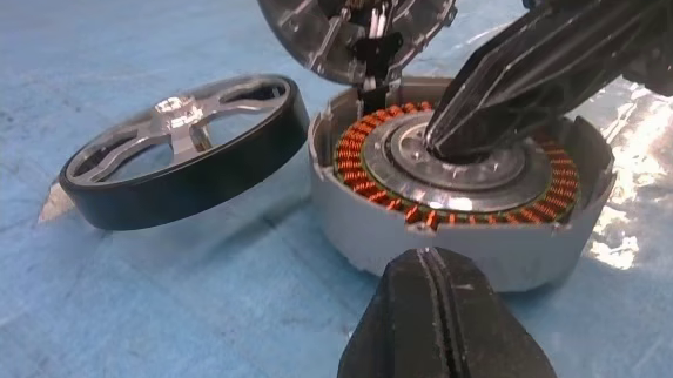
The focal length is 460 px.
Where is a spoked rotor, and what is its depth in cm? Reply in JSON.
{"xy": [176, 168], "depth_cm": 12.7}
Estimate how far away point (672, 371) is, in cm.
12.7
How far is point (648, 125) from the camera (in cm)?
23.0
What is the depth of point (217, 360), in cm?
12.2
